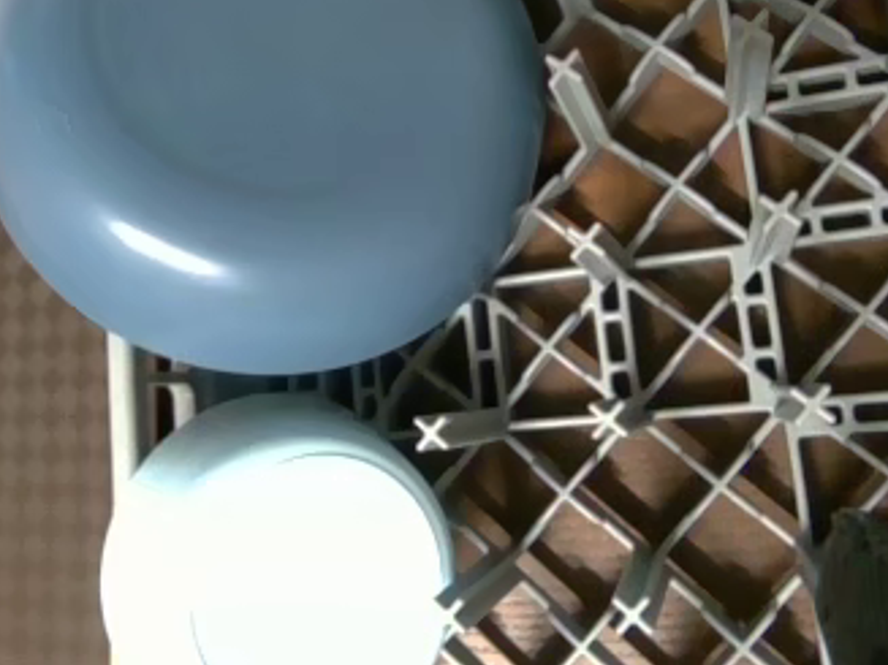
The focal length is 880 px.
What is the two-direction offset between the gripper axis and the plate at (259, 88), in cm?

left by 3.5 centimeters, up by 1.1 centimeters

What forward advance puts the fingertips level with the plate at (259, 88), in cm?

~19.1 centimeters

